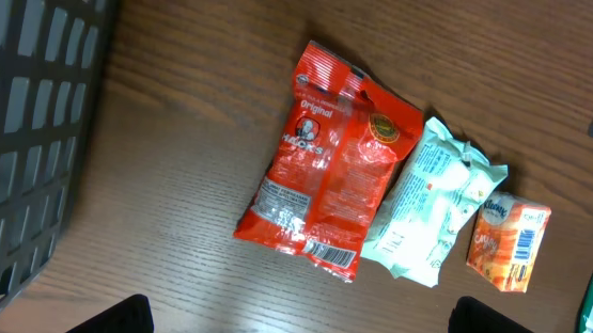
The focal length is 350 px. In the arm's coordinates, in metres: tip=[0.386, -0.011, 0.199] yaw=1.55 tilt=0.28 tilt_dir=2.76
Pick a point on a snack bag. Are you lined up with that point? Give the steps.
Snack bag: at (354, 127)
Where the gripper would land: (273, 192)
Error right in the picture ≈ 0.060 m
Error up in the picture ≈ 0.050 m
Picture right, in the arm's axes = (cos(yaw), sin(yaw)) = (cos(1.55), sin(1.55)) = (0.021, 1.000)
Picture up, in the arm's axes = (-sin(yaw), cos(yaw)) = (-1.000, 0.021)
Move = error right * picture right + error up * picture up = 0.060 * (0.021, 1.000) + 0.050 * (-1.000, 0.021) = (-0.049, 0.061) m
New position = tip + move = (0.386, -0.011) + (-0.049, 0.061) = (0.337, 0.050) m
Distance to move = sqrt((-0.049)^2 + 0.061^2) = 0.078 m
Lined up (within 0.02 m)? 0.078 >= 0.02, so no
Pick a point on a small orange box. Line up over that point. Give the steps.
Small orange box: at (513, 219)
Where the gripper would land: (273, 192)
Error right in the picture ≈ 0.187 m
Error up in the picture ≈ -0.019 m
Picture right, in the arm's axes = (cos(yaw), sin(yaw)) = (cos(1.55), sin(1.55)) = (0.021, 1.000)
Picture up, in the arm's axes = (-sin(yaw), cos(yaw)) = (-1.000, 0.021)
Move = error right * picture right + error up * picture up = 0.187 * (0.021, 1.000) + (-0.019) * (-1.000, 0.021) = (0.023, 0.187) m
New position = tip + move = (0.386, -0.011) + (0.023, 0.187) = (0.409, 0.176) m
Distance to move = sqrt(0.023^2 + 0.187^2) = 0.188 m
Lined up already (within 0.02 m)? 0.188 >= 0.02, so no
